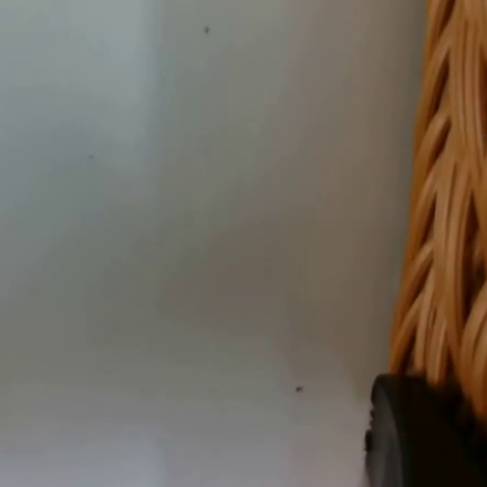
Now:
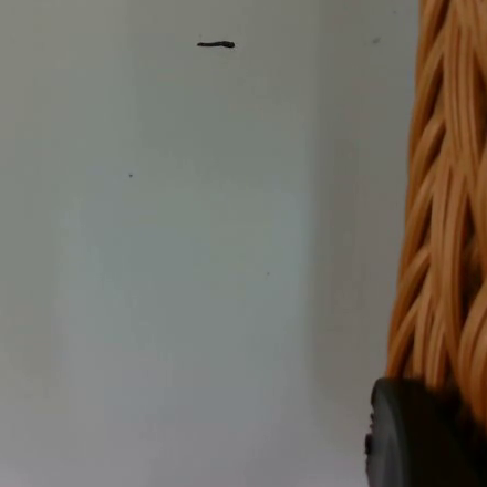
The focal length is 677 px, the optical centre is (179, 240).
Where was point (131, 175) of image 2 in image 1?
[296, 385]
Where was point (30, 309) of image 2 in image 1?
out of view
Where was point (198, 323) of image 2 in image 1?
out of view
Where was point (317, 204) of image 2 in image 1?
out of view
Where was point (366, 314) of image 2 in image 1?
out of view
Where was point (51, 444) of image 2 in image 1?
out of view
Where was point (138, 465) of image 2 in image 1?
out of view
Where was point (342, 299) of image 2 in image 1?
out of view
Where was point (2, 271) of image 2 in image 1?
out of view
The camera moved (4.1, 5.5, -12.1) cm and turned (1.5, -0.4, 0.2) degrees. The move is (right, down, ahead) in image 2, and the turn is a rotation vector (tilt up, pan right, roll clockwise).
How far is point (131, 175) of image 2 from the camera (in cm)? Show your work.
In image 1: (296, 385)
Lens distortion: small
With the camera's turn undone = (296, 385) rotated by (-1.5, 0.4, -0.2) degrees = (302, 403)
Parallax in y = 403 − 175 = 228 px
Pixels from centre = 403 − 240 = 163 px
Depth = (focal length × move down − pixels from centre × move ahead) ÷ parallax = (677 × 5.5 − 163 × (-12.1)) ÷ 228 = (3723.5 − (-1972.3)) ÷ 228 = 5695.8 ÷ 228 = 25.0 cm
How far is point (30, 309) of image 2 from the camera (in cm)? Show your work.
In image 1: out of view, so can't triangulate
Depth ≈ 25.0 cm
